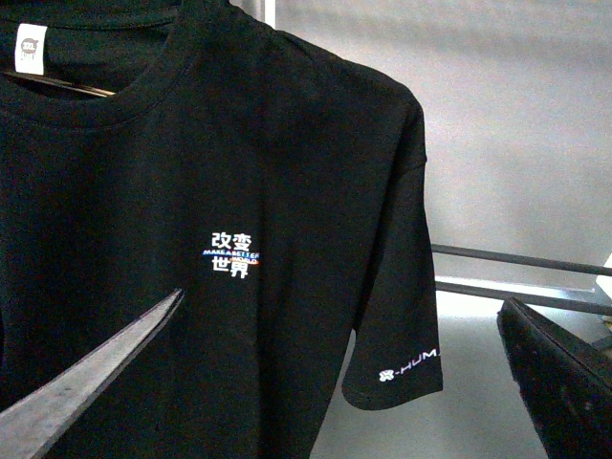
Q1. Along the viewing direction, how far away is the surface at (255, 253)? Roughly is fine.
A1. about 31 cm

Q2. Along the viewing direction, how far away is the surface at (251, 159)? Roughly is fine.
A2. about 27 cm

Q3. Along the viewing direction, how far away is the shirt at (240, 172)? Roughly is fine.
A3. about 28 cm

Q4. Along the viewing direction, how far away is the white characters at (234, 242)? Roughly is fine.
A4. about 30 cm

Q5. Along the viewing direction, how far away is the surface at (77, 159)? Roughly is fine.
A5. about 24 cm

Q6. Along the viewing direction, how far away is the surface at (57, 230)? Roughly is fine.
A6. about 25 cm

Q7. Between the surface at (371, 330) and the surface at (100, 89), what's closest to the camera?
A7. the surface at (100, 89)

